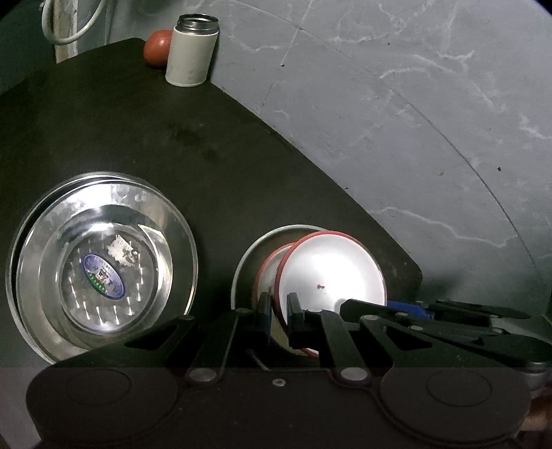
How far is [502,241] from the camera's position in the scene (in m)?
0.23

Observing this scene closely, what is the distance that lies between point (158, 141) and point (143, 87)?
12.5cm

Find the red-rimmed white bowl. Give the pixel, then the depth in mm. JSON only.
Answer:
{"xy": [331, 276], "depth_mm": 196}

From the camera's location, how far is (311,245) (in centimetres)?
18.3

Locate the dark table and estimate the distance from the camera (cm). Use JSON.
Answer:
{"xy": [138, 138], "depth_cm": 25.0}

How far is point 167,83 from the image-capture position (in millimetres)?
311

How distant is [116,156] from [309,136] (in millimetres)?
239

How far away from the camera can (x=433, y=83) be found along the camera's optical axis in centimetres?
19.0

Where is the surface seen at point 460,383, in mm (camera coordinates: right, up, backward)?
(46, -37, -46)

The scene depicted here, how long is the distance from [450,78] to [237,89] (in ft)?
0.94

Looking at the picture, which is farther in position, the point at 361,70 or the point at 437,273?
the point at 437,273

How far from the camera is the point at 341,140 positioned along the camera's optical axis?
0.30 meters

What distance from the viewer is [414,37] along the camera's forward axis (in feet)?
0.56

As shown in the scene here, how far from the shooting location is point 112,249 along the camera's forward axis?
0.19m

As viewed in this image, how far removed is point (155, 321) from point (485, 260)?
37.3 centimetres

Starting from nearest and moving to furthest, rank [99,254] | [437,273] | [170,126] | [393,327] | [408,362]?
1. [408,362]
2. [393,327]
3. [99,254]
4. [170,126]
5. [437,273]

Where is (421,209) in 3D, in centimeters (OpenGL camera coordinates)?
(17.5, 3.5, -28.5)

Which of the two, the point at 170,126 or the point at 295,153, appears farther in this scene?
the point at 295,153

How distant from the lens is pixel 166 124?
27.3cm
